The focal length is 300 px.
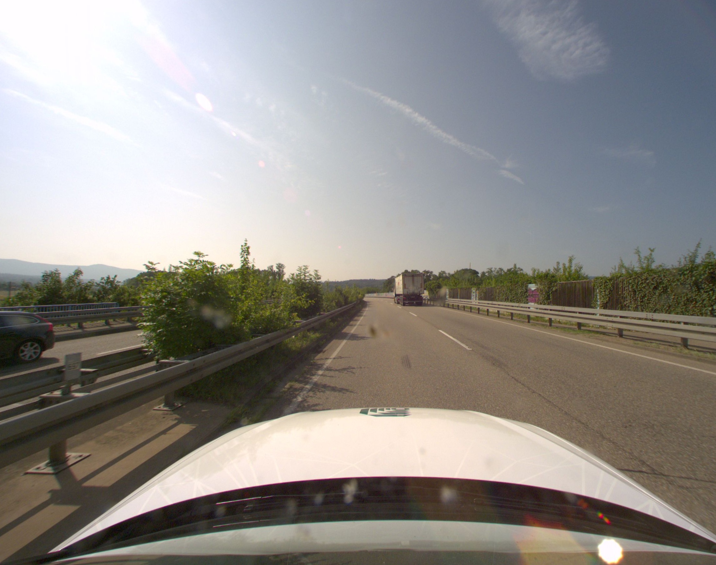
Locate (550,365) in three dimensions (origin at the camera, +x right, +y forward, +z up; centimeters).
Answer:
(390, 582, -167)

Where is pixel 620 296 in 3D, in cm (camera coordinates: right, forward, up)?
(1130, 1226, -61)

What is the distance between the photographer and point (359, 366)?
6.52m

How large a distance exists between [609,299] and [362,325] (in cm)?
1140

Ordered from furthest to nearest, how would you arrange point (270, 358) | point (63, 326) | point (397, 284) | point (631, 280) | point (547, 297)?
point (397, 284) → point (547, 297) → point (631, 280) → point (63, 326) → point (270, 358)

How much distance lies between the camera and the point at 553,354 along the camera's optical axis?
22.9 ft

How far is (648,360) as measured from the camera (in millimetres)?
5927

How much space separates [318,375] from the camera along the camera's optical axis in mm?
5969

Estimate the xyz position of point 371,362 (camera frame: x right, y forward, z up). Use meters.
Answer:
(0.31, 6.88, -1.82)

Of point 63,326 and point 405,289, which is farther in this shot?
point 405,289

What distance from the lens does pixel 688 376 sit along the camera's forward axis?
4768 mm

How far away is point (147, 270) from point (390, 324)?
1111 cm

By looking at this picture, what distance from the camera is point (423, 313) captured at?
70.6 feet

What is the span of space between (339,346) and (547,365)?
550cm

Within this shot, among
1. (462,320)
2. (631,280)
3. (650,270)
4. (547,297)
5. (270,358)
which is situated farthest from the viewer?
(547,297)

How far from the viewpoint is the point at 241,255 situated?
695 cm

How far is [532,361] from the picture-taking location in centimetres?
625

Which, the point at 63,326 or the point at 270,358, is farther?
the point at 63,326

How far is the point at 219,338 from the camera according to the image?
5462 millimetres

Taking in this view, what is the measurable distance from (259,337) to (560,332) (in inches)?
395

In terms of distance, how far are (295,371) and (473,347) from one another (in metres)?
4.84

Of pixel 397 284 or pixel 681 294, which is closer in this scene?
pixel 681 294

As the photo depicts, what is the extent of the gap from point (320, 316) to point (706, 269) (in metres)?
13.6
